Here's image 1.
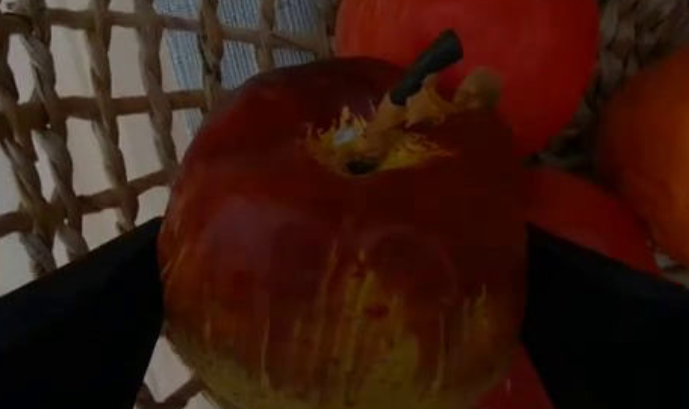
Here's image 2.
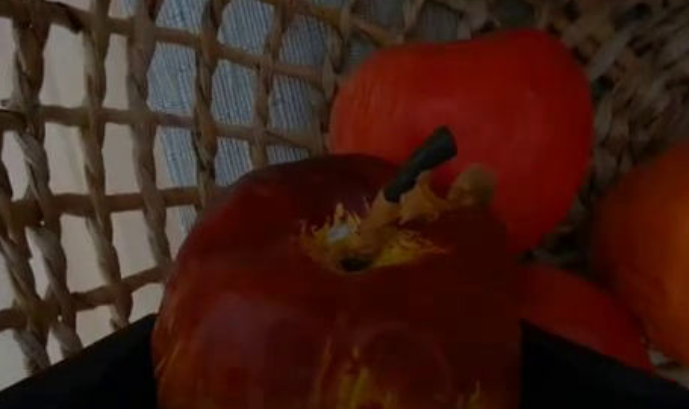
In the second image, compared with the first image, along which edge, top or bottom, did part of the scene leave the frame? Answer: bottom
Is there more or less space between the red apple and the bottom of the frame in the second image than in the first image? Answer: less
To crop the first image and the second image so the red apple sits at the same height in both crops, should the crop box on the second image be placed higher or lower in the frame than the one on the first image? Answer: lower
